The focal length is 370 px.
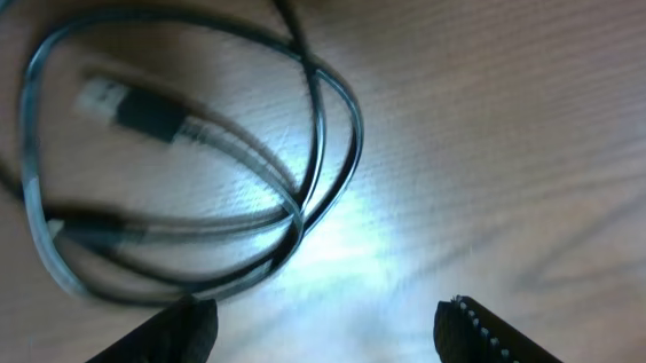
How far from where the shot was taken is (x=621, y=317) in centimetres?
23.3

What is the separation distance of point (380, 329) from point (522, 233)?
9.0 centimetres

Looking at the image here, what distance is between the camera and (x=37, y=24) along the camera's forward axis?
0.117m

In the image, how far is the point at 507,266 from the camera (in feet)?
0.643

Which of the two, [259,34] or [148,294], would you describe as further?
[148,294]

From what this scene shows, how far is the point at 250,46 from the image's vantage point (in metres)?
0.130

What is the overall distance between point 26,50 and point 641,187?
271 mm

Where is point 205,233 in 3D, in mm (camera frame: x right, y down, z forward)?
(-50, 22, 159)

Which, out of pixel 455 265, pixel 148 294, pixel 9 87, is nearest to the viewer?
pixel 9 87

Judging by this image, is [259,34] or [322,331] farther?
[322,331]

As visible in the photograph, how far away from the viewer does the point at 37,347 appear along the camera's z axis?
17.1cm

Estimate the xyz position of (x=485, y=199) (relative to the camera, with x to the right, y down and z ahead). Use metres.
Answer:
(0.077, 0.009, 0.174)

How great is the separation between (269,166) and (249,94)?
3.0 cm

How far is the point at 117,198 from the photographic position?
0.480ft

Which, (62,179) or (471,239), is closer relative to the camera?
(62,179)

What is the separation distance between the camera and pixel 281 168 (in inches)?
5.96

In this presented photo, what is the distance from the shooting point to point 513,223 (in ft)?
0.602

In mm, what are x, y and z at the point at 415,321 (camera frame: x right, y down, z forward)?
(51, 77, 203)

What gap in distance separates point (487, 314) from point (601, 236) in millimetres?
165

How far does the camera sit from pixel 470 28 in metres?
0.138

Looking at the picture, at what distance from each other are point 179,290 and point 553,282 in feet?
0.658

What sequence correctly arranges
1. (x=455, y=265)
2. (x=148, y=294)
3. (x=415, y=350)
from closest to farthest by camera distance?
(x=148, y=294), (x=455, y=265), (x=415, y=350)

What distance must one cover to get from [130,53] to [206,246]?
0.268 feet
